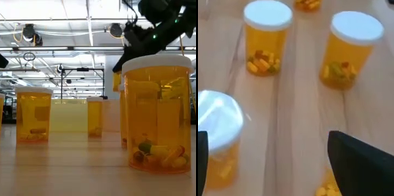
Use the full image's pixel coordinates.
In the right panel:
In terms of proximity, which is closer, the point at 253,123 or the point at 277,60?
the point at 253,123

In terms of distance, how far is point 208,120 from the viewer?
14.5cm

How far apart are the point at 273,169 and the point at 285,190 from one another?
0.02 metres

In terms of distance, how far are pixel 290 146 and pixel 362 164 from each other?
0.14 meters

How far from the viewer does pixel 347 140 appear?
0.10m

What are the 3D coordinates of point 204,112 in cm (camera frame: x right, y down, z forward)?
(-5.5, 0.9, 14.8)

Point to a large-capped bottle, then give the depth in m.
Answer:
(206, 114), 0.147 m

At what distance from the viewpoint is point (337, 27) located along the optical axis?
0.23 meters

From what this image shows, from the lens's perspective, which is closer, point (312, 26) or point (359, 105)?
point (359, 105)

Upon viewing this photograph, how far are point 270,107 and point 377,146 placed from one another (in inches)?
3.90

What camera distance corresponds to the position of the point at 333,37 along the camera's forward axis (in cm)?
24.1

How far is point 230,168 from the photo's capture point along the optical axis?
0.17 meters

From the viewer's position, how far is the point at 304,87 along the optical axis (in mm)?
269

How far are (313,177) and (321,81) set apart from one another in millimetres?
110

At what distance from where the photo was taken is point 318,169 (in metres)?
0.21

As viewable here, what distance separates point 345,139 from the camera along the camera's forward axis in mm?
100

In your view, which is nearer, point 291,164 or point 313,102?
point 291,164

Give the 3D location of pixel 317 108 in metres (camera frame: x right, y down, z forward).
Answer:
(0.019, 0.010, 0.254)
